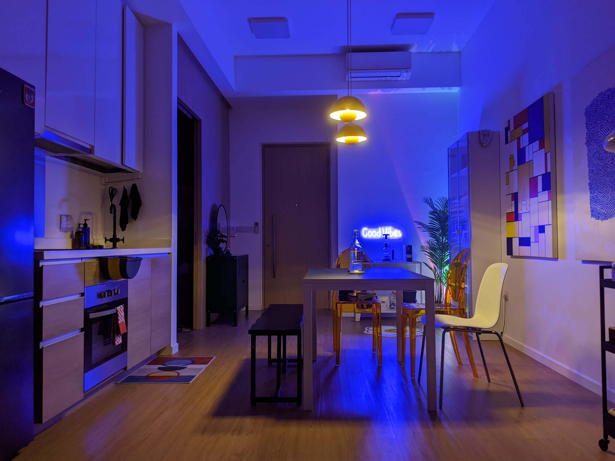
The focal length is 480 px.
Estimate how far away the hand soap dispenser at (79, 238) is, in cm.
340.5
